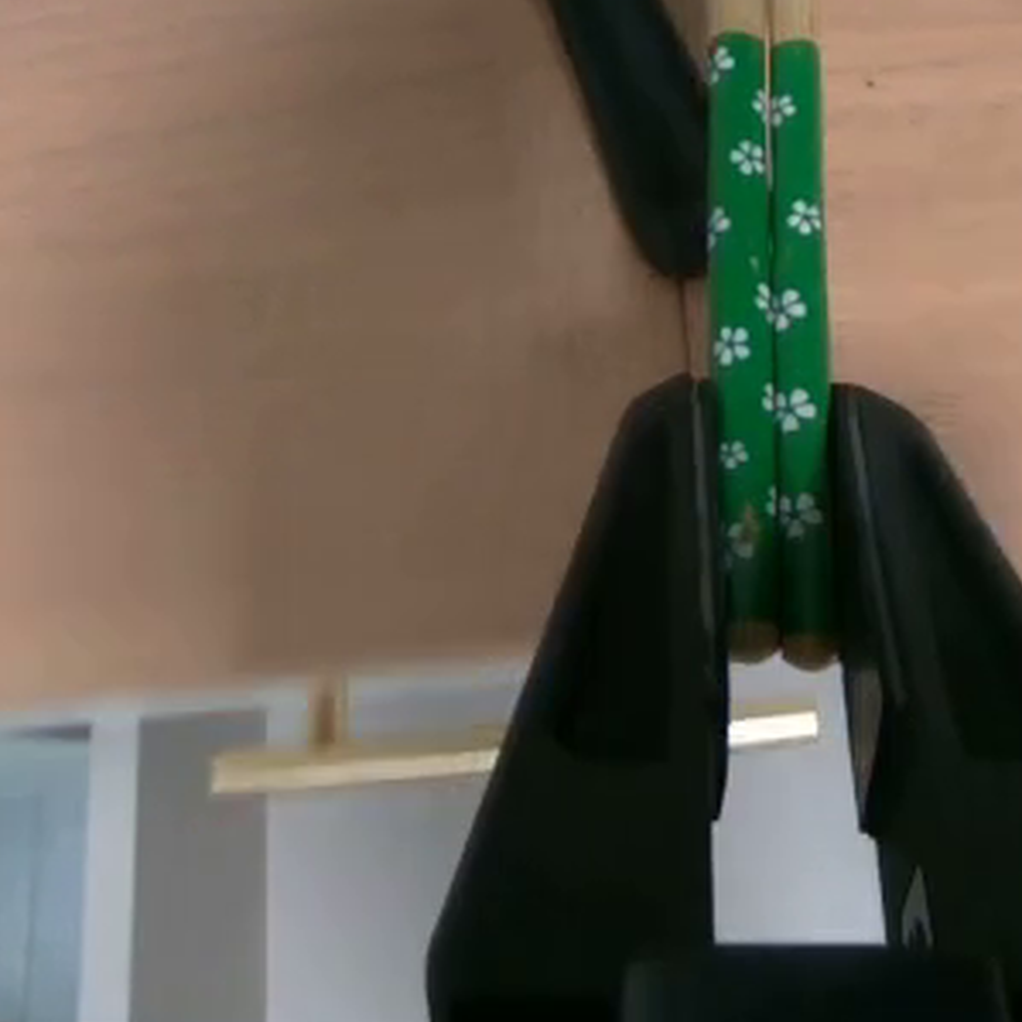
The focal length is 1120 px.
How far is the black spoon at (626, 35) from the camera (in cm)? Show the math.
Real size: about 2.0 cm
Edge pixels: (570, 60), (670, 16)
Size in pixels = sqrt((670 - 570)^2 + (60 - 16)^2) = 109 px
Depth = focal length * real size / size in pixels = 1120 * 2.0 / 109 = 20.6 cm
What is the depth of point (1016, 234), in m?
0.204
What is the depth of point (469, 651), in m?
0.179
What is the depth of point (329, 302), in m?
0.200
